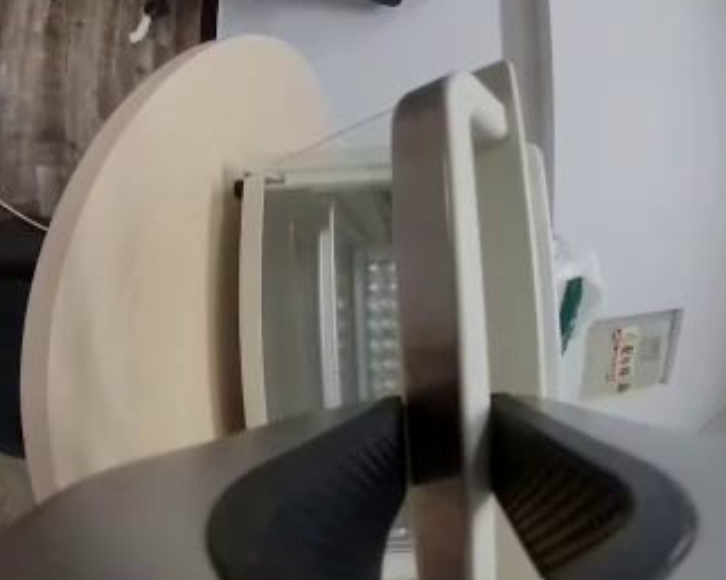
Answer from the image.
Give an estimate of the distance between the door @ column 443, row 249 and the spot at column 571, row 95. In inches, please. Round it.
52 in.

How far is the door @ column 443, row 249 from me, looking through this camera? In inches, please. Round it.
4 in.

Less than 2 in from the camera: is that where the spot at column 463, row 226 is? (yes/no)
No.

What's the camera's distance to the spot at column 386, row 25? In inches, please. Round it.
42 in.

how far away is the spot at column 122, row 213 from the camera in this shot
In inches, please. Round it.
7 in.

